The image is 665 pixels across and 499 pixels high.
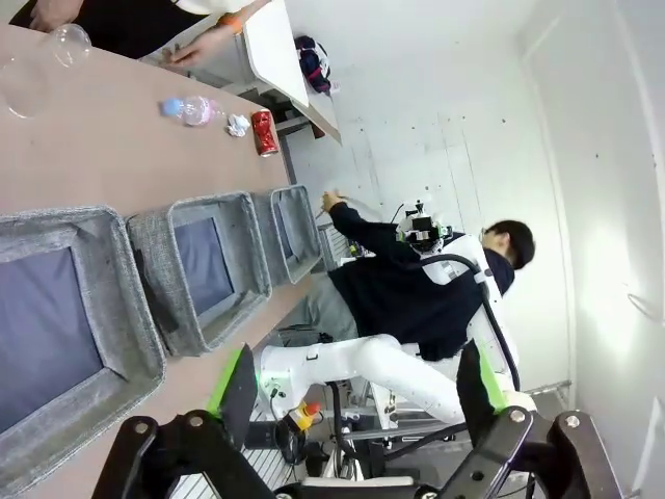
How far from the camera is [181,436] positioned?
89 mm

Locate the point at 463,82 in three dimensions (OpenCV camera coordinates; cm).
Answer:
(121.7, -166.3, 321.7)

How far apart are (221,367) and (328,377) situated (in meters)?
0.433

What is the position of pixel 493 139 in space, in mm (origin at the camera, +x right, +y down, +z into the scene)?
(1478, -1100, 3251)

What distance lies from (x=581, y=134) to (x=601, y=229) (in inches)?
29.04

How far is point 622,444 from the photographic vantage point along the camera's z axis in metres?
2.125

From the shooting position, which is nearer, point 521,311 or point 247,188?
point 247,188

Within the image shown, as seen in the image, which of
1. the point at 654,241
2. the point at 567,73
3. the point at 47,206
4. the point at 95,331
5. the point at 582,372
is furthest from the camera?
the point at 582,372

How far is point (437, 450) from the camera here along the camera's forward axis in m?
3.411

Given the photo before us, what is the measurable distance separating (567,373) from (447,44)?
360.9cm

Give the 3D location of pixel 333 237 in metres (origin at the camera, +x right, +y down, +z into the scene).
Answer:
(-0.025, -0.104, 2.144)

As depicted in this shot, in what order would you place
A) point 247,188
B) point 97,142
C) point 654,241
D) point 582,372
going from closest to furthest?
point 97,142 → point 247,188 → point 654,241 → point 582,372

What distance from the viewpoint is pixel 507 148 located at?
3.225m

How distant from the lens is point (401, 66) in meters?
3.328

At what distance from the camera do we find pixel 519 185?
325.5 cm

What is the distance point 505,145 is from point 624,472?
124.30 inches

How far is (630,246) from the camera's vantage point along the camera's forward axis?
197.0 cm

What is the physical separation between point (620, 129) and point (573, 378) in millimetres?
2720

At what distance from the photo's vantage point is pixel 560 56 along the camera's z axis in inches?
88.53

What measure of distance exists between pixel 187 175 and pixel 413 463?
11.796ft

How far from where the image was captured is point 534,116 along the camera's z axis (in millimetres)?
3091

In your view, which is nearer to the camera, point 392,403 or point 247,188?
point 247,188

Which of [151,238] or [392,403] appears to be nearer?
[151,238]
